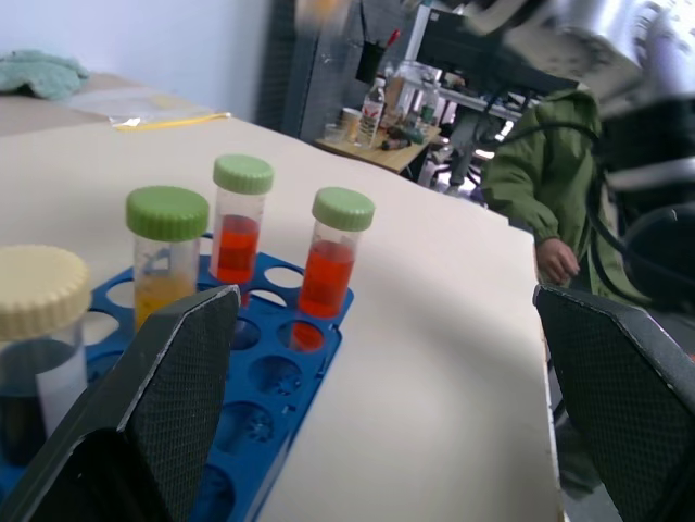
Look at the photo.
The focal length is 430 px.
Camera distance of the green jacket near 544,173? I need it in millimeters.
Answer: It's roughly 1060 millimeters from the lens.
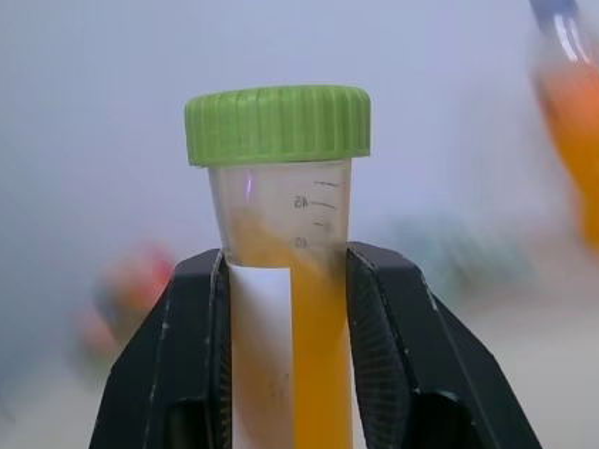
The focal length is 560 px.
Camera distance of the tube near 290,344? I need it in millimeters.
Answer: It's roughly 97 millimeters from the lens.
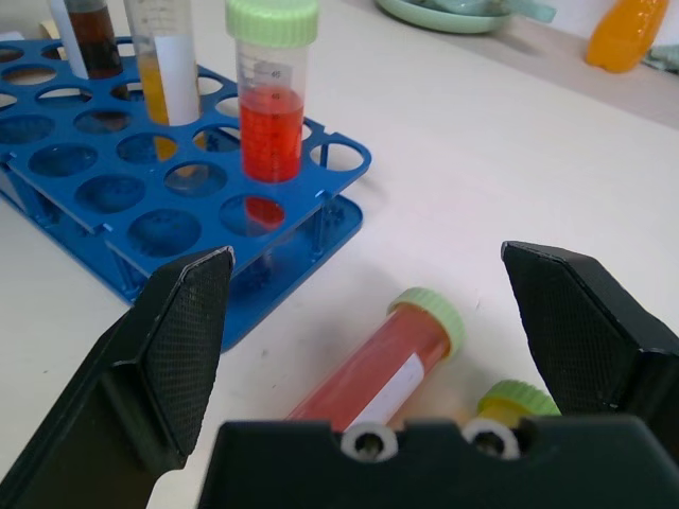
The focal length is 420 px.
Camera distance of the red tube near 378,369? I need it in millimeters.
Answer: It's roughly 156 millimeters from the lens.
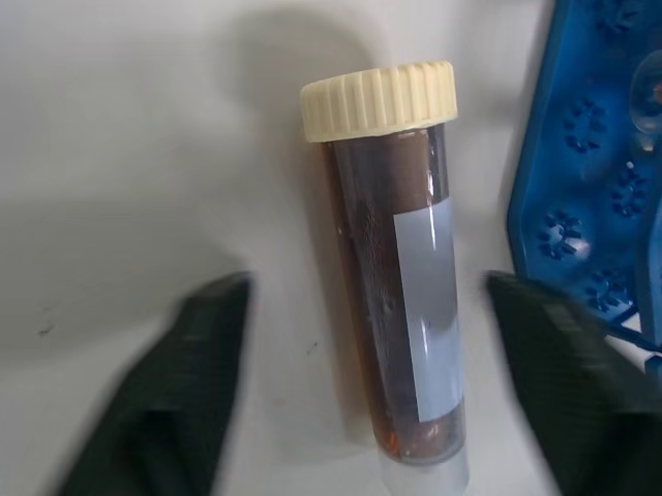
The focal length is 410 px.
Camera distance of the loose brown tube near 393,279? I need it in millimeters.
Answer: It's roughly 95 millimeters from the lens.
